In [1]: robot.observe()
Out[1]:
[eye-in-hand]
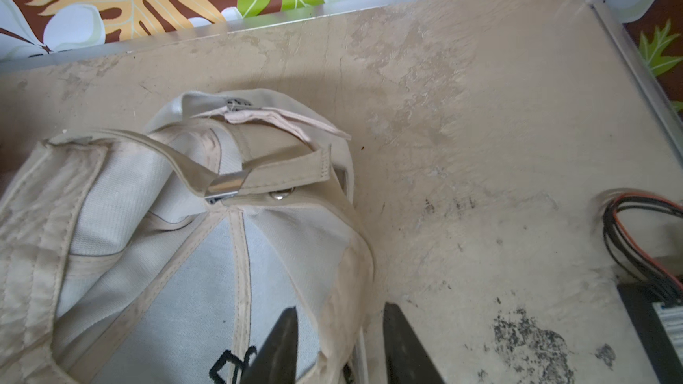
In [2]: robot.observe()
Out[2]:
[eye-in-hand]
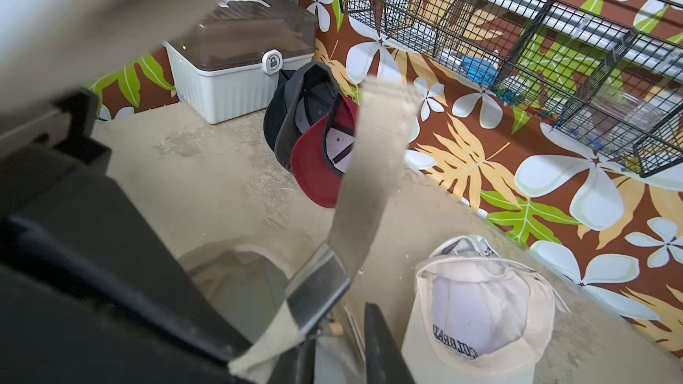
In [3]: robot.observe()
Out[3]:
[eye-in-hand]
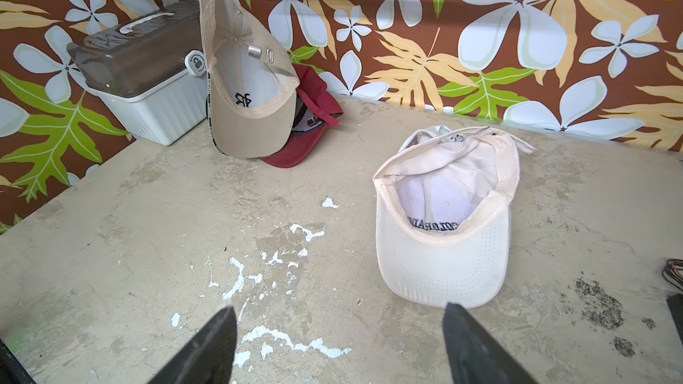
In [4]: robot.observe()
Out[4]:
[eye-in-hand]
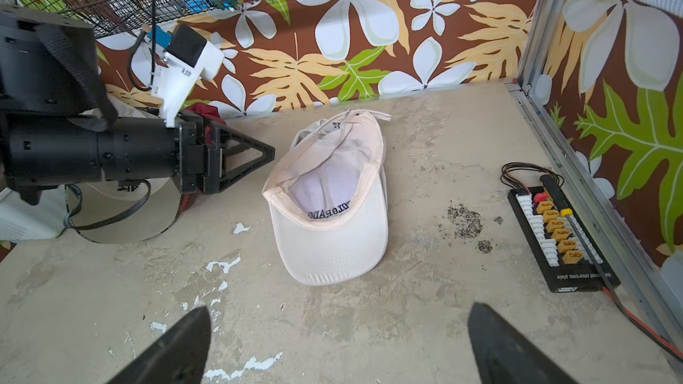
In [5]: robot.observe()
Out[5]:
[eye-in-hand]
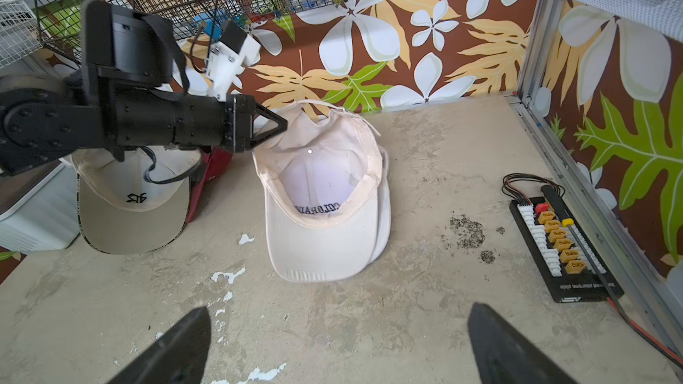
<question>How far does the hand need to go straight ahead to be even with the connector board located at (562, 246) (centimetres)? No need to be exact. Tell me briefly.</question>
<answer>About 21 centimetres.</answer>
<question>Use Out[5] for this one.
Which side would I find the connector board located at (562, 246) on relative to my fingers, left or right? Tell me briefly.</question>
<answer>My answer: right.</answer>
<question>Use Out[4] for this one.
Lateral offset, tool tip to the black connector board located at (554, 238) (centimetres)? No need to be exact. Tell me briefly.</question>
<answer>28 centimetres to the right to line up with the black connector board located at (554, 238).</answer>
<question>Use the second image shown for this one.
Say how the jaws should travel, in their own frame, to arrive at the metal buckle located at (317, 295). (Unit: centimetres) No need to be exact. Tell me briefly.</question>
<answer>Estimate: 1 centimetre to the left, 2 centimetres up and 1 centimetre back.</answer>
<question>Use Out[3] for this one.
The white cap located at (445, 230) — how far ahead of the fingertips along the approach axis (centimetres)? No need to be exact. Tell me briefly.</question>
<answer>26 centimetres.</answer>
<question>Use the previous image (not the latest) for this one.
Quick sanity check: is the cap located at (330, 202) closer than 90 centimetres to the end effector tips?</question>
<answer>Yes</answer>
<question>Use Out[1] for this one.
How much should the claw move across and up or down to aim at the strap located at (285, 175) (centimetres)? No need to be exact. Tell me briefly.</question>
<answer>The move is 3 centimetres to the left and 3 centimetres up.</answer>
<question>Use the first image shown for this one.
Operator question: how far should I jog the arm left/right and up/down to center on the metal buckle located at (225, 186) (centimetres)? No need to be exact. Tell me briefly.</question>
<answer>Move the gripper 6 centimetres to the left and 2 centimetres up.</answer>
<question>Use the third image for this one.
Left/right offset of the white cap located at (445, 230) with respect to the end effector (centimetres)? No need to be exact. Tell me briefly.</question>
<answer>Roughly 16 centimetres to the right for the white cap located at (445, 230).</answer>
